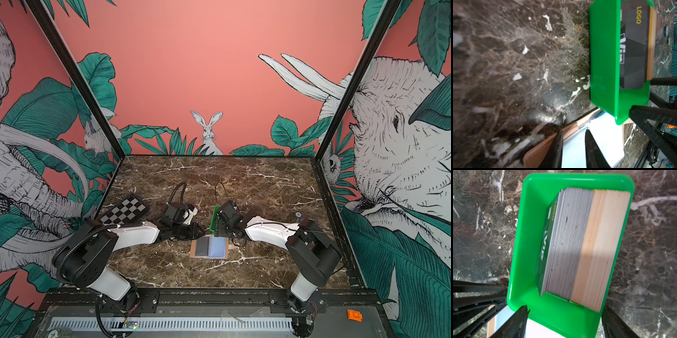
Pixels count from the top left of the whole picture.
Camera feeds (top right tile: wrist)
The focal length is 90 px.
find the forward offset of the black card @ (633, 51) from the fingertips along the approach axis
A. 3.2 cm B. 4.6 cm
B
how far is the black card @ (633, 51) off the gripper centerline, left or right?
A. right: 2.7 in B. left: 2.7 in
A
